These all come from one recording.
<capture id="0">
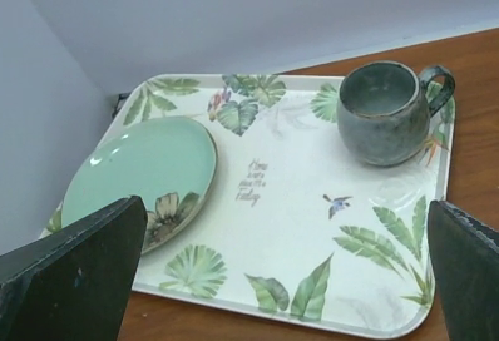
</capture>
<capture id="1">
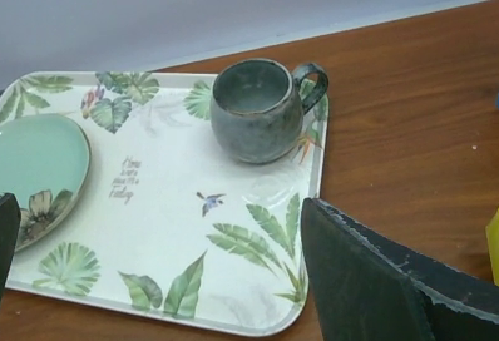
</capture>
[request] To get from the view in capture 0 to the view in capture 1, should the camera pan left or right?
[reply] right
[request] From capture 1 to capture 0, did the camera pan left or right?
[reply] left
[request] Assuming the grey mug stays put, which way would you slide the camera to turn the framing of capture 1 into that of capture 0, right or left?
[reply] left
